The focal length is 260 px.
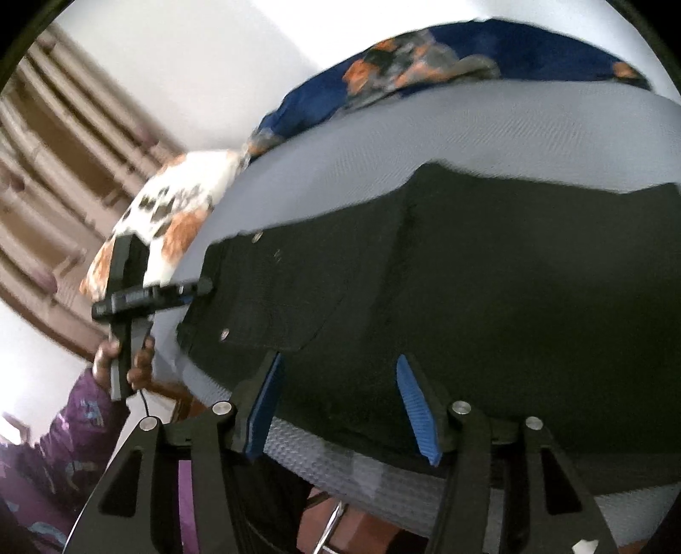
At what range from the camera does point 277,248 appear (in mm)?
253

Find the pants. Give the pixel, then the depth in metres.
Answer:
(490, 277), 0.140 metres

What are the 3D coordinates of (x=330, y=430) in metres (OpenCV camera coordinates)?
(-0.006, 0.088, 0.148)

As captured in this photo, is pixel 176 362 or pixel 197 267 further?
pixel 197 267

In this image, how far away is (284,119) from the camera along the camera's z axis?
528 millimetres

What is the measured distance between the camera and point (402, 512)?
103 millimetres

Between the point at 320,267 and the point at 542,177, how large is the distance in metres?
0.21

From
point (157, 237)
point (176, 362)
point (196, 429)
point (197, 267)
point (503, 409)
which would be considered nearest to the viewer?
point (196, 429)

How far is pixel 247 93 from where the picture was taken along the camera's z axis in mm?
569

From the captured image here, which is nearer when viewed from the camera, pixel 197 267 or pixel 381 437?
pixel 381 437

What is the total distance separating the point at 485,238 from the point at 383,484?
165 mm

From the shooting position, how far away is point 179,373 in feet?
0.97

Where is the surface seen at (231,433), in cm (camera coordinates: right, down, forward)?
(-3.4, 4.5, 6.9)

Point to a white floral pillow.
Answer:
(170, 213)

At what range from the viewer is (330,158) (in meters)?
0.38

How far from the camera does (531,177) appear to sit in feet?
0.54

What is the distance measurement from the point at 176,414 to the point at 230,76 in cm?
144.9

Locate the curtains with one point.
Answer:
[55, 171]

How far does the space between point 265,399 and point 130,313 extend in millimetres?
278

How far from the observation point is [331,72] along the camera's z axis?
16.04 inches
